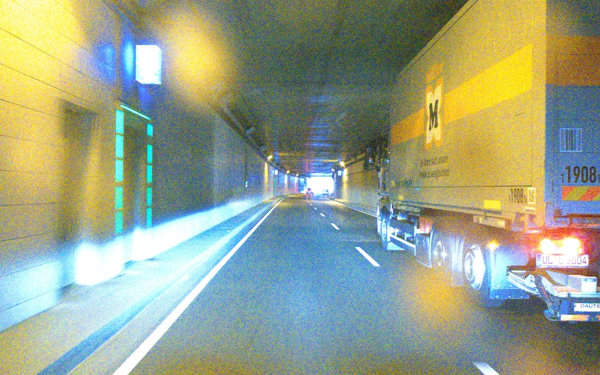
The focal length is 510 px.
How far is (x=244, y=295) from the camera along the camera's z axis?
7.43 meters

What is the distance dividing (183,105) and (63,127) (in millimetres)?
6362

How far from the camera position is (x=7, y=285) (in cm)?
463

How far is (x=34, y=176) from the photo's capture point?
5099mm

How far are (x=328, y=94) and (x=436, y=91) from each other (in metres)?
9.86

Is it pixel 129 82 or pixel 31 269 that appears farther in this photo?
pixel 129 82

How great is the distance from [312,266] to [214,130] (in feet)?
26.0

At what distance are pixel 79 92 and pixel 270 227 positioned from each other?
13.4m

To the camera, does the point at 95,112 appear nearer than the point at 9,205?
No

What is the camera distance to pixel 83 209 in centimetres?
633

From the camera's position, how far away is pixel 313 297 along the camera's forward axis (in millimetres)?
7235

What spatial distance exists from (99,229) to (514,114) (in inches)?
226

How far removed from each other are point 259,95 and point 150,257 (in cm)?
1003

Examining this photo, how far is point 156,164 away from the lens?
9.76 metres

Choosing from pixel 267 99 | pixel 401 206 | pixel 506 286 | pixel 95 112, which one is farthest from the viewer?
pixel 267 99

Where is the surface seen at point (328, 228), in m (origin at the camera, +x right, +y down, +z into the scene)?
(1.08, 1.48, 19.23)

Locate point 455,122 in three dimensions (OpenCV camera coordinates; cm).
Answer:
(227, -90, 749)

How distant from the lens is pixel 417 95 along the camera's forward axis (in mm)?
9798

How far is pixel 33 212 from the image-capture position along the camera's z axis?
5040 millimetres

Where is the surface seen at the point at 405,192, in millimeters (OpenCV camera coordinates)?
(2224, 98, 10849)

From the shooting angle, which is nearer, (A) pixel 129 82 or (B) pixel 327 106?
(A) pixel 129 82

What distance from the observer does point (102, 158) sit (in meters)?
7.54

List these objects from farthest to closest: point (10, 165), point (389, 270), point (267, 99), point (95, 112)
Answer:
point (267, 99)
point (389, 270)
point (95, 112)
point (10, 165)
